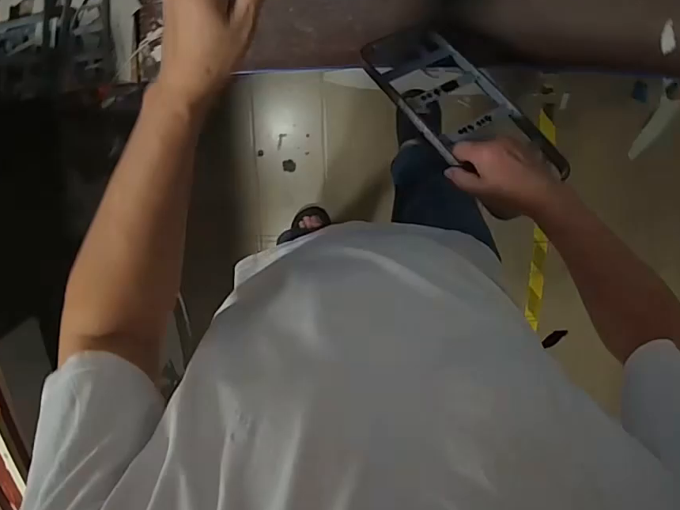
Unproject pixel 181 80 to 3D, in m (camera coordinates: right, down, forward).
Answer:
(-0.113, -0.122, 0.314)

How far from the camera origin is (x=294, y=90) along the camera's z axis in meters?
1.315

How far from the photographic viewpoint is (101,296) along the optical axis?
1.032 ft

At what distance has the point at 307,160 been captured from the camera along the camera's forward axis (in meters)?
1.373

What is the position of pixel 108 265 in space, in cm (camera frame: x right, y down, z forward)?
(-16.3, 1.1, 31.6)

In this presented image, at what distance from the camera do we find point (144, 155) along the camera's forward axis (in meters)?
0.325

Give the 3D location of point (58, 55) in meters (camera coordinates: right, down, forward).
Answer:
(-0.538, -0.366, 0.752)

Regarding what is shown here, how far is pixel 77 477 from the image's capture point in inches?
8.25

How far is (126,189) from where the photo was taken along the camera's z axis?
1.061 ft

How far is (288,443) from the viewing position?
0.212m

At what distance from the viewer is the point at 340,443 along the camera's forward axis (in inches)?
8.16

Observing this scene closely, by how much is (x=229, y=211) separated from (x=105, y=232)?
1121 mm

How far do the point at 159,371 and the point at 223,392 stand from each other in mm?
125

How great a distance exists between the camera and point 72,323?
316mm
